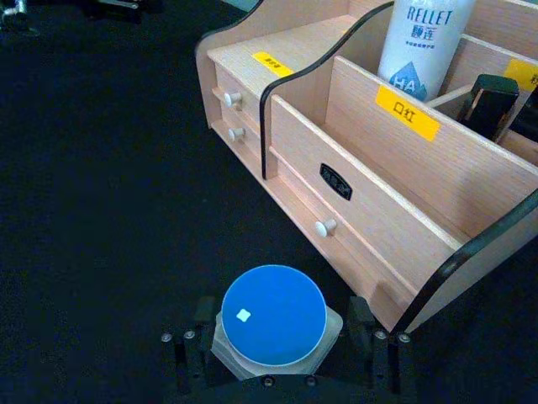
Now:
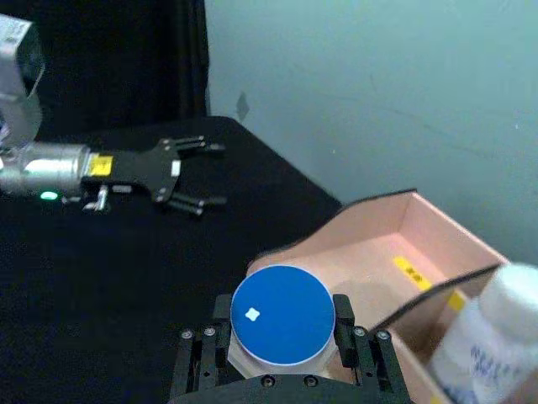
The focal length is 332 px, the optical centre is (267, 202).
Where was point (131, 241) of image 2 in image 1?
[78, 85]
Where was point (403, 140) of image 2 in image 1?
out of view
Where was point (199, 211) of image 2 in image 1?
[134, 6]
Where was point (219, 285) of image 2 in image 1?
[178, 106]
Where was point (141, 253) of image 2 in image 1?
[91, 93]
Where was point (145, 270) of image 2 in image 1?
[99, 105]
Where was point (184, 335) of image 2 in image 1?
on the gripper
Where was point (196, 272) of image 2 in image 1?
[152, 100]
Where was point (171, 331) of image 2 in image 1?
[134, 143]
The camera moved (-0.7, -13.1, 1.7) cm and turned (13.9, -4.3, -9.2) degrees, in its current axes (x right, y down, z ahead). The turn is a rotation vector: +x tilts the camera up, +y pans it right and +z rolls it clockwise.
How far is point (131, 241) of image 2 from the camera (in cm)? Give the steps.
In image 1: (78, 85)
Lens distortion: small
With the camera's turn undone = (78, 85) rotated by (-13.9, 4.3, 9.2) degrees = (133, 149)
Disparity in y = 149 - 241 = -92 px
Pixels from centre = 149 - 202 = -53 px
Depth = (focal length * move down - pixels from centre * move ahead) / disparity = (332 * (-13.1) - (-53) * 1.7) / (-92) = (-4349.2 - (-90.1)) / (-92) = -4259.1 / (-92) = 46.3 cm
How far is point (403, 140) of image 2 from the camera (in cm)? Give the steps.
In image 1: out of view, so can't triangulate
Depth ≈ 42.9 cm
